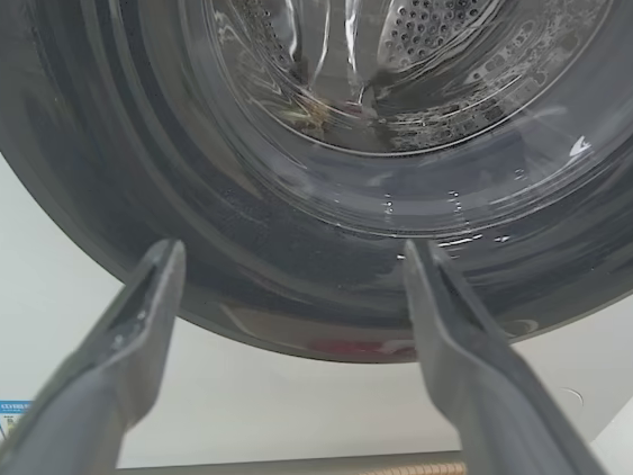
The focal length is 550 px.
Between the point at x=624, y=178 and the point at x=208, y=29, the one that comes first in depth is the point at x=208, y=29.
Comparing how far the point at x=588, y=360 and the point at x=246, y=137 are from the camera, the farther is the point at x=588, y=360.
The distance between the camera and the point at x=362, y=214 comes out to 0.354 m.
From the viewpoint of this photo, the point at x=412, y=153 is 0.358 m away.
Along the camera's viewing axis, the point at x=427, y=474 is 0.447 m out.
